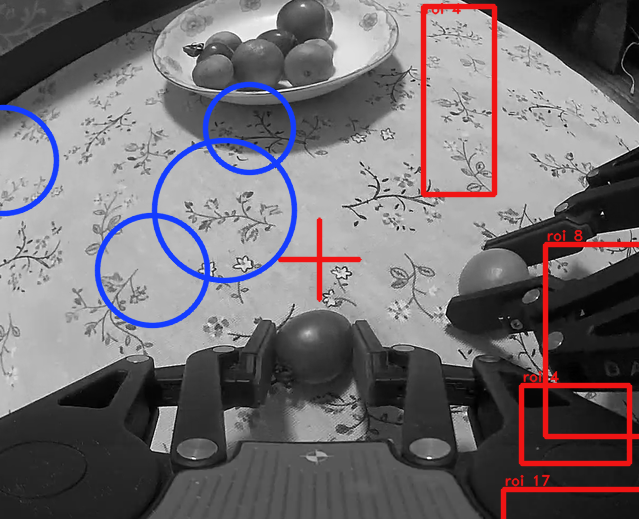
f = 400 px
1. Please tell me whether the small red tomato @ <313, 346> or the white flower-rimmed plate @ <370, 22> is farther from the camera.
The white flower-rimmed plate
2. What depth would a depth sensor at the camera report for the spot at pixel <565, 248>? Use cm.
~14.9 centimetres
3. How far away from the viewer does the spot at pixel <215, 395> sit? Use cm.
~8.4 centimetres
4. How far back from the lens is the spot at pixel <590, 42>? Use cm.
~83.4 centimetres
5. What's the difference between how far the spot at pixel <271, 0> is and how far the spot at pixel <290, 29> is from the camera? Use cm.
~4.7 centimetres
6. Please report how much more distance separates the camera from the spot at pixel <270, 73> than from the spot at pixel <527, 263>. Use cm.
~6.4 centimetres
